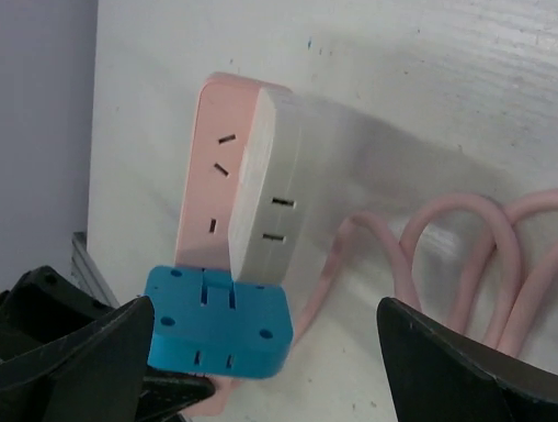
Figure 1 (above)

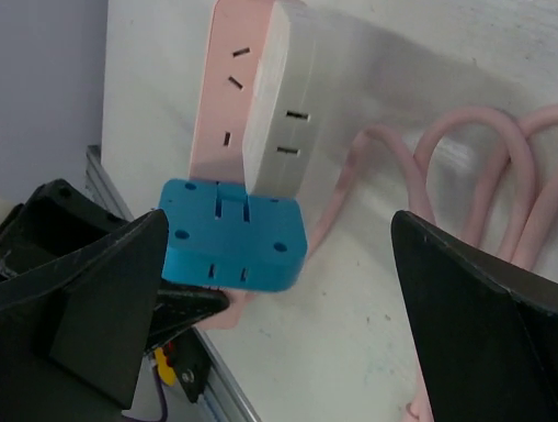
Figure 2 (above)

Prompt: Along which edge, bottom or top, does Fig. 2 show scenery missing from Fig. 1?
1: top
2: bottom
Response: 2: bottom

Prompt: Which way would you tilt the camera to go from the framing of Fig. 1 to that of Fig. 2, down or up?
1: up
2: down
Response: 2: down

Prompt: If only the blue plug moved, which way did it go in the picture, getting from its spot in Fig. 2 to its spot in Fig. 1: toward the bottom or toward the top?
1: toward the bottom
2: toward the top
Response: 1: toward the bottom

